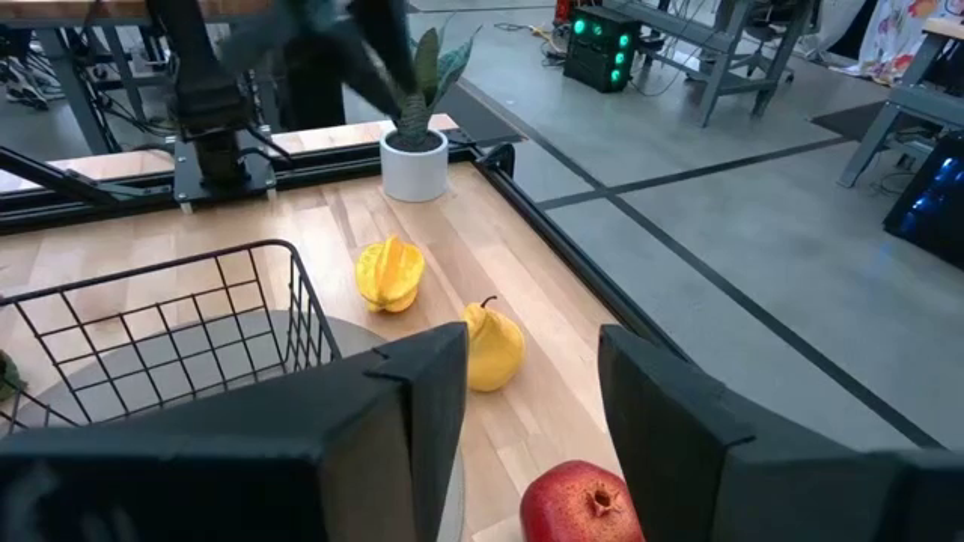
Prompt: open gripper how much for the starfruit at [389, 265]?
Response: I'd put it at 2.7 inches.

